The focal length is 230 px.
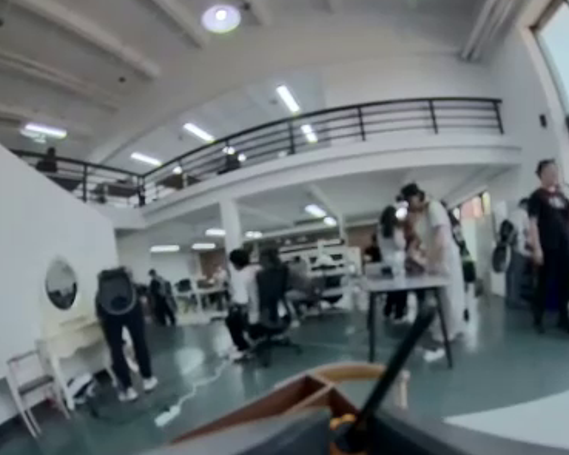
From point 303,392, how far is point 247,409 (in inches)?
3.21

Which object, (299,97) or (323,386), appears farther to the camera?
(299,97)

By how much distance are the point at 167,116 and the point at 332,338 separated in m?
5.960

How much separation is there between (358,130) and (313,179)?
118.7 cm

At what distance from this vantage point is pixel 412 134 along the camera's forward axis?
139.25 inches

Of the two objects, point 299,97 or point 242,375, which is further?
point 299,97

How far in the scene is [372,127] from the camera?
149.84 inches

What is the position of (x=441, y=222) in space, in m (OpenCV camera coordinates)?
(1.296, -0.104, 1.699)

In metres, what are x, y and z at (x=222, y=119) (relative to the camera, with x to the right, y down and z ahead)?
(-1.900, -3.267, 7.237)

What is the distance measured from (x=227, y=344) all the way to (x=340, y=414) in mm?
3315

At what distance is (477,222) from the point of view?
12.262 feet

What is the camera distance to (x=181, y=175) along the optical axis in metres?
5.333

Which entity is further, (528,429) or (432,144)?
(432,144)

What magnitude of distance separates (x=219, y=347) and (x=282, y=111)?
21.513ft

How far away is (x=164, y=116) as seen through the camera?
18.065 ft

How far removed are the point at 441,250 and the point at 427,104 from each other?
3.147 m

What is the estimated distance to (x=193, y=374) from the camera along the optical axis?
2178 millimetres

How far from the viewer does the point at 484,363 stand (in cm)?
119.7

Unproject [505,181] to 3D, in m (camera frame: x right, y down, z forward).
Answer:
(3.830, -1.136, 3.146)

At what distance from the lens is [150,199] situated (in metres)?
5.922

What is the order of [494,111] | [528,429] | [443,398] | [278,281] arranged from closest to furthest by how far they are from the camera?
[528,429] → [443,398] → [278,281] → [494,111]

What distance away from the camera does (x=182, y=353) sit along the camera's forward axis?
2965mm

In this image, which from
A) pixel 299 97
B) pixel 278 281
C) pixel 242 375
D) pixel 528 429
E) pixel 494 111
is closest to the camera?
pixel 528 429
